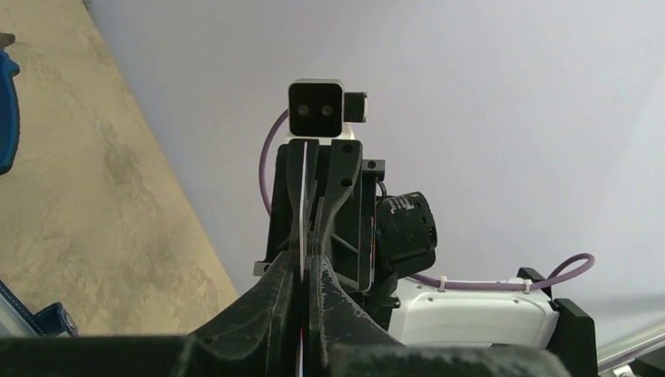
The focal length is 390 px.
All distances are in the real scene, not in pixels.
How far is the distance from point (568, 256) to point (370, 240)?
681 millimetres

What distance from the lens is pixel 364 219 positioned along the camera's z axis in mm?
263

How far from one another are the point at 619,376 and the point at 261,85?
941mm

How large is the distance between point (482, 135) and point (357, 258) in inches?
20.86

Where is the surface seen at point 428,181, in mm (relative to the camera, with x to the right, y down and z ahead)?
(172, -12, 702)

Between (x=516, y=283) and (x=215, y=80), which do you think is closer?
(x=516, y=283)

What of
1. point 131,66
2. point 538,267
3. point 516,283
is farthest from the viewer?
point 538,267

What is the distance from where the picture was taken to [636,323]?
2.696ft

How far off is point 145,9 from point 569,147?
2.480 ft

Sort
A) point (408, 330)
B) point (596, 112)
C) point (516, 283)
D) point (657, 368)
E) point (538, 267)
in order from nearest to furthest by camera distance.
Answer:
point (408, 330) < point (516, 283) < point (596, 112) < point (538, 267) < point (657, 368)

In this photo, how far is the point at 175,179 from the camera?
1.985 ft

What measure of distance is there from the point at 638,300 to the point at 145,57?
1.05 meters

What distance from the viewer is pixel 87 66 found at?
1.541 feet

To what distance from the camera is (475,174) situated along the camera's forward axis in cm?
70.8

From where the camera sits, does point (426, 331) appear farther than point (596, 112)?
No

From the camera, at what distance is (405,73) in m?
0.66

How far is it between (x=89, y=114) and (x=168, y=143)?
20.9 centimetres

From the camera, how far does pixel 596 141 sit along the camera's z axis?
718 millimetres

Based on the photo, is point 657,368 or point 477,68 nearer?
point 477,68

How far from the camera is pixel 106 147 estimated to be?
17.26 inches

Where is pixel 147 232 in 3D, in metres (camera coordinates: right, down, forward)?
(-0.216, 0.052, 0.450)

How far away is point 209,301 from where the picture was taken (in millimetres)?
541

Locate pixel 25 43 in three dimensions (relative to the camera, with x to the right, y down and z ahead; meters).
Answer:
(-0.294, -0.139, 0.368)
